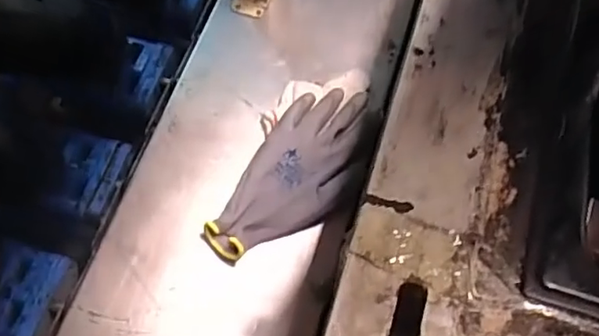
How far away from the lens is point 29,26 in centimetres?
64.4

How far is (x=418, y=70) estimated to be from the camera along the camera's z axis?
0.514 m

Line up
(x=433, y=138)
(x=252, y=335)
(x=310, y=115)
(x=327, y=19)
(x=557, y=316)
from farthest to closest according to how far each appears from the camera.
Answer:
(x=327, y=19) → (x=310, y=115) → (x=252, y=335) → (x=433, y=138) → (x=557, y=316)

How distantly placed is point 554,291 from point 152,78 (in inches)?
19.54

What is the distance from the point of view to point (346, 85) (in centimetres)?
67.5

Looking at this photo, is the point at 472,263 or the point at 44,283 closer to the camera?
the point at 472,263

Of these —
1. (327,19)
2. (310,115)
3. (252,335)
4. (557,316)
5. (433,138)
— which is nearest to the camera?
(557,316)

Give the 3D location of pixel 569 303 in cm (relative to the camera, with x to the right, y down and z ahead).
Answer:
(18.8, 9.4, 42.1)

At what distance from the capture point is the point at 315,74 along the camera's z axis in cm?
68.7

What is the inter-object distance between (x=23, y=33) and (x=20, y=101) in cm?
7.6

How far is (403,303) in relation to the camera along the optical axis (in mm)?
428

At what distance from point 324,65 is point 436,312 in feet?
1.173

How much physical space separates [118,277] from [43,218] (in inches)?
6.85

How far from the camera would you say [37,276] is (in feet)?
1.992

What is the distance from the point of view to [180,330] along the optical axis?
0.562 meters

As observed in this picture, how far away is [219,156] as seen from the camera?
646 millimetres

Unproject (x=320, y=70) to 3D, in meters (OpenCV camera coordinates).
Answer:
(0.024, -0.111, 0.689)

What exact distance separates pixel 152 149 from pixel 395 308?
337 millimetres

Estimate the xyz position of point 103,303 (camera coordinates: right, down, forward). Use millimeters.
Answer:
(-184, 128, 568)

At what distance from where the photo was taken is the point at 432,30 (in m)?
0.536

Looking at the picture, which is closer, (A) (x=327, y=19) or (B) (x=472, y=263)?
(B) (x=472, y=263)

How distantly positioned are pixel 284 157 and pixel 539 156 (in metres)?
0.249
